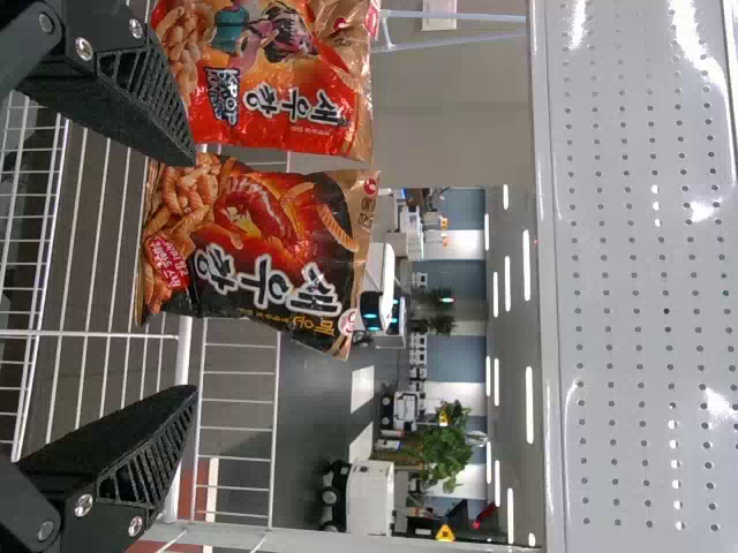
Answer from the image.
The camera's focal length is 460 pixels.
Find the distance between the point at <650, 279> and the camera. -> I'd say 0.396 metres.
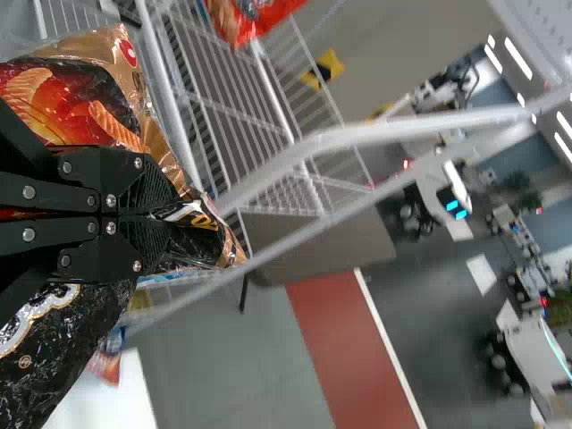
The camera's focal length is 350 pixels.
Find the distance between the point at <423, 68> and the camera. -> I'd say 2.070 metres.
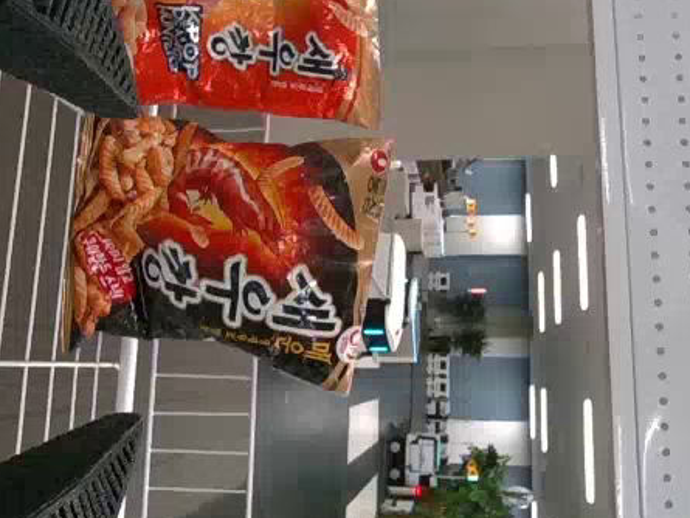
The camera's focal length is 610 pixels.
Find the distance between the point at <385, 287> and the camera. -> I'd say 3.773 metres.
